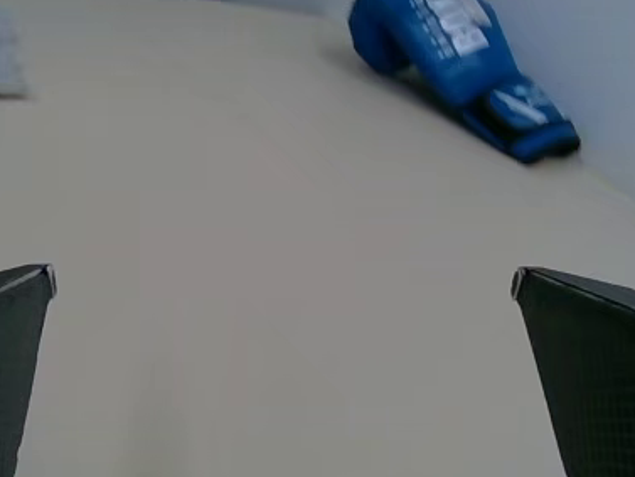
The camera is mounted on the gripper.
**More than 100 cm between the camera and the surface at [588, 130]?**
no

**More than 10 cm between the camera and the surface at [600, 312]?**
no

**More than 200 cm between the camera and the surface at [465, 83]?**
no

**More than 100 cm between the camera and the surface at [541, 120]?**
no

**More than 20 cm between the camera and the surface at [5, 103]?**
yes

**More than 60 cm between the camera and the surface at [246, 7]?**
yes

